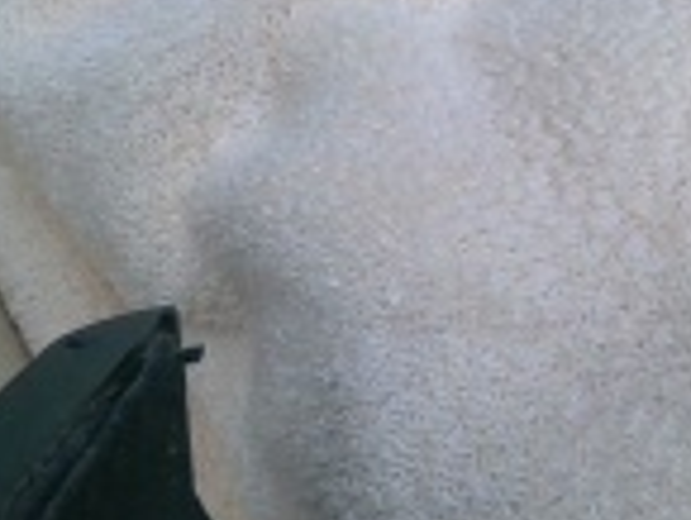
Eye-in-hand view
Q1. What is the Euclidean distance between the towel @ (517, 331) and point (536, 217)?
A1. 0.014 m.

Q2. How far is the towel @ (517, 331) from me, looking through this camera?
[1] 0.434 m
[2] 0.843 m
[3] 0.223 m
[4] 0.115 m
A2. 4

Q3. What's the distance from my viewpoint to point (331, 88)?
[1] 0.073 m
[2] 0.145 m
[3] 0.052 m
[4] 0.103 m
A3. 2

